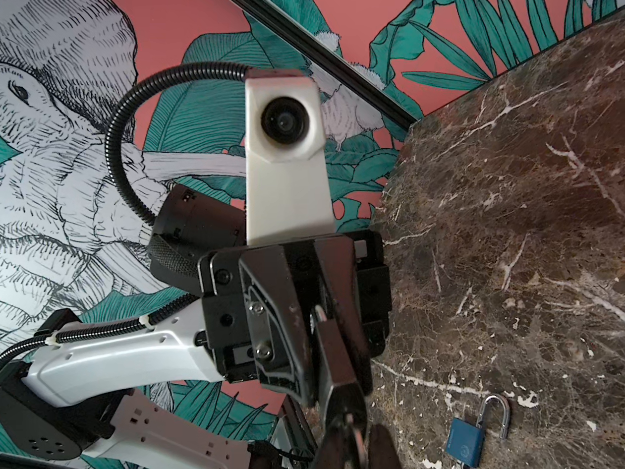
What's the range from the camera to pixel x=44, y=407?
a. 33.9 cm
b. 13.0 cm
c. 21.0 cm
a
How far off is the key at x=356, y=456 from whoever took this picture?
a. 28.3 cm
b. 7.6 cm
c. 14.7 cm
b
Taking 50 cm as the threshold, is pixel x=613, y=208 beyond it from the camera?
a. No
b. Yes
a
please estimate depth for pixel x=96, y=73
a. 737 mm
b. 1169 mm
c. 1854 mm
a
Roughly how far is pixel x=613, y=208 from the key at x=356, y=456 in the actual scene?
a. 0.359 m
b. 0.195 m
a
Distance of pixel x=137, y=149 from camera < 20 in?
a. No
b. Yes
a
